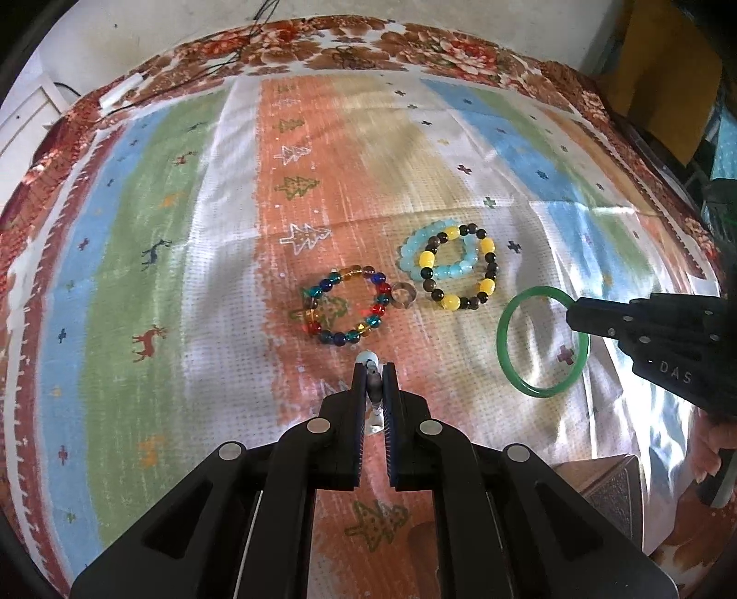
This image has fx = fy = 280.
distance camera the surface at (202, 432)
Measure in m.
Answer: It's about 0.145m away.
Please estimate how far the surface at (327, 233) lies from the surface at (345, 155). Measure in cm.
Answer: About 11.8cm.
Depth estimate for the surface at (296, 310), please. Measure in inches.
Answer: Its depth is about 7.8in.
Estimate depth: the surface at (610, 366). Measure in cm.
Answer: It's roughly 19.7cm from the lens.
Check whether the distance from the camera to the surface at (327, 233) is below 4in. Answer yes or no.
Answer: No
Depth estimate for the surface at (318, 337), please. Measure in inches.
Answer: Approximately 7.5in.
